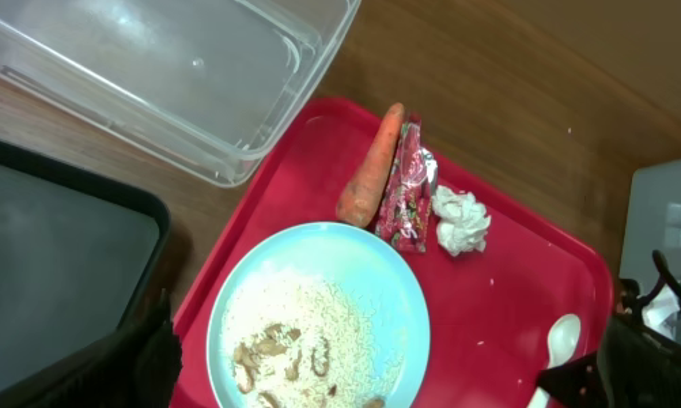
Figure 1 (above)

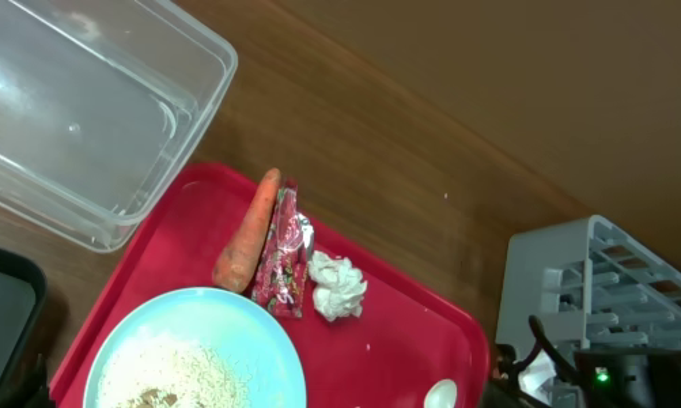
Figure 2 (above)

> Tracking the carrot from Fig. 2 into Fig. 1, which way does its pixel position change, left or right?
Right
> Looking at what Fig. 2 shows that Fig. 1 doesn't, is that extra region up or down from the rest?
Up
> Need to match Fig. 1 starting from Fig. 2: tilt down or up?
Down
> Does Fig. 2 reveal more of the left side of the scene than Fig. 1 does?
No
